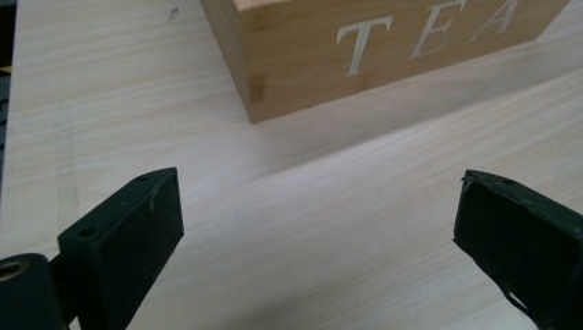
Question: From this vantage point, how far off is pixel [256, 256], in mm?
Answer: roughly 142 mm

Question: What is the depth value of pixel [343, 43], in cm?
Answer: roughly 15.3 cm

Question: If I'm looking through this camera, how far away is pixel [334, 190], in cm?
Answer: roughly 16.1 cm

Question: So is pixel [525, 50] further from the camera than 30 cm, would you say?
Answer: no

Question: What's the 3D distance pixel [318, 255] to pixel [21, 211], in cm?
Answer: roughly 15.1 cm

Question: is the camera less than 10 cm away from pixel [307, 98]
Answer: no

